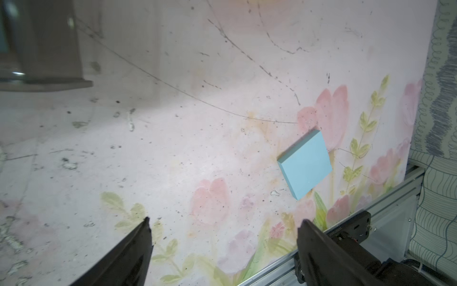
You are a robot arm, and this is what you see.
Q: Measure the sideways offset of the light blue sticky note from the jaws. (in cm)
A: Right 12.1 cm
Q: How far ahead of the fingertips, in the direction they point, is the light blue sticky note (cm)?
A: About 13.7 cm
